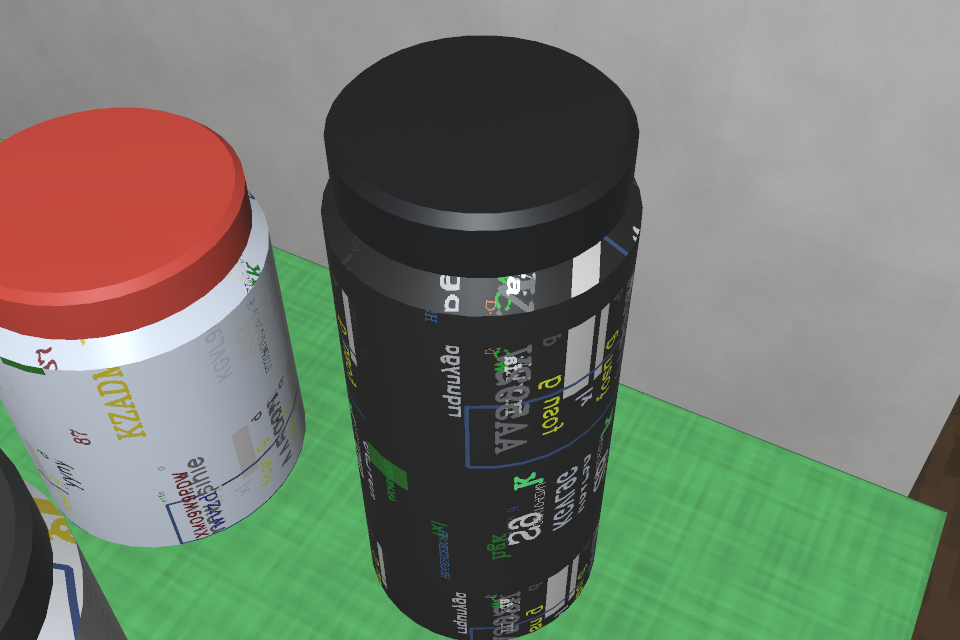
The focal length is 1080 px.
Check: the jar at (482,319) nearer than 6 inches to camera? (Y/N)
N.
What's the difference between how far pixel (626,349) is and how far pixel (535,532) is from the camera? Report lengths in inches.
~15.0 inches.
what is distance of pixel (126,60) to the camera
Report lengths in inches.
~26.6 inches.
